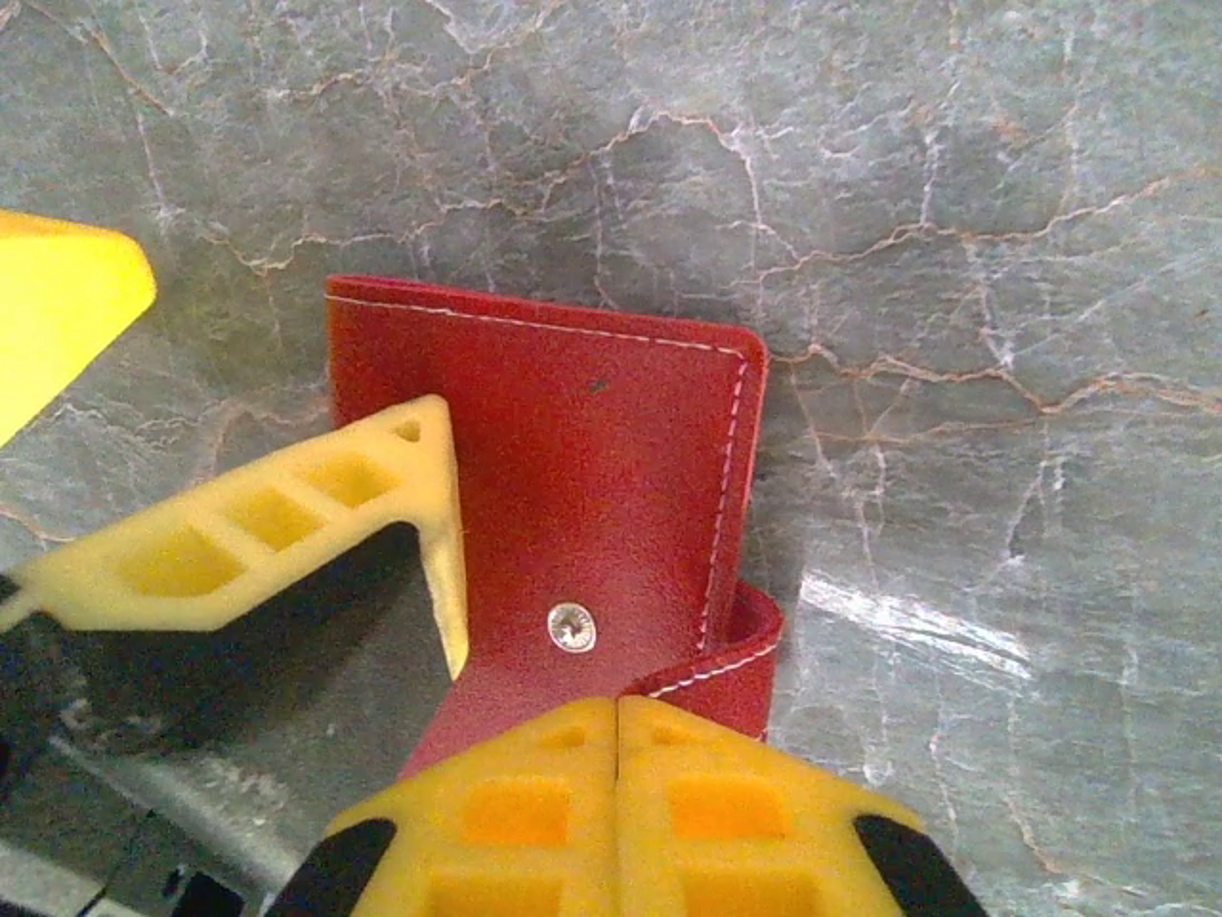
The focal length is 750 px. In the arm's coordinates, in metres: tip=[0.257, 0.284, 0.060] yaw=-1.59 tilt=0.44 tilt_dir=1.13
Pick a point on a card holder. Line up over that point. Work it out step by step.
Card holder: at (573, 430)
Spot straight below the gripper: (696, 620)
Error right in the picture ≈ -0.021 m
Error up in the picture ≈ 0.031 m
Picture right, in the arm's axes = (cos(yaw), sin(yaw)) = (cos(-1.59), sin(-1.59)) = (-0.019, -1.000)
Picture up, in the arm's axes = (-sin(yaw), cos(yaw)) = (1.000, -0.019)
Move = error right * picture right + error up * picture up = -0.021 * (-0.019, -1.000) + 0.031 * (1.000, -0.019) = (0.031, 0.020) m
Target = tip + move = (0.257, 0.284) + (0.031, 0.020) = (0.288, 0.304) m
Length of the move = sqrt(0.031^2 + 0.020^2) = 0.037 m
Lined up already (within 0.02 m)? 0.037 >= 0.02, so no
